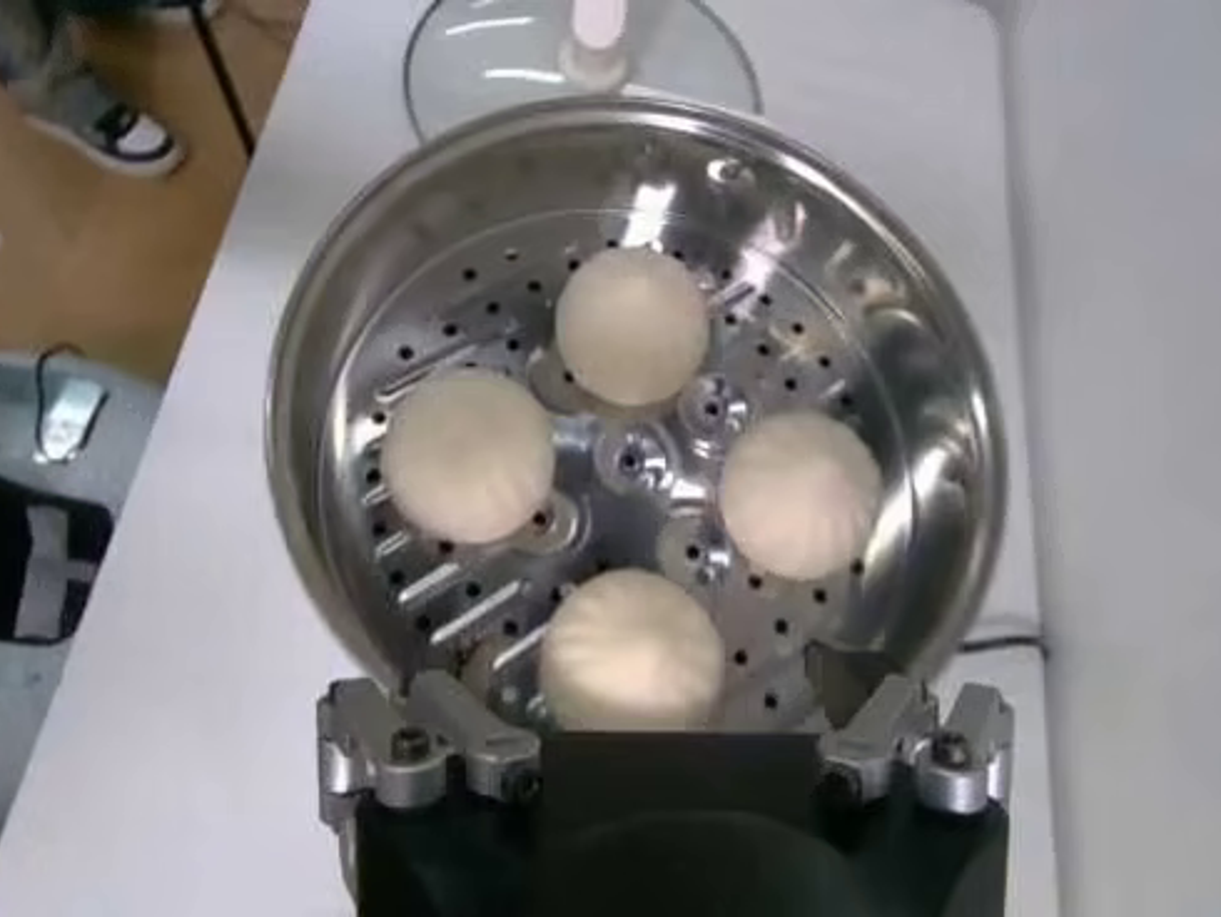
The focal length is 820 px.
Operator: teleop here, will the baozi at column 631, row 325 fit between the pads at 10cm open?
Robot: Yes.
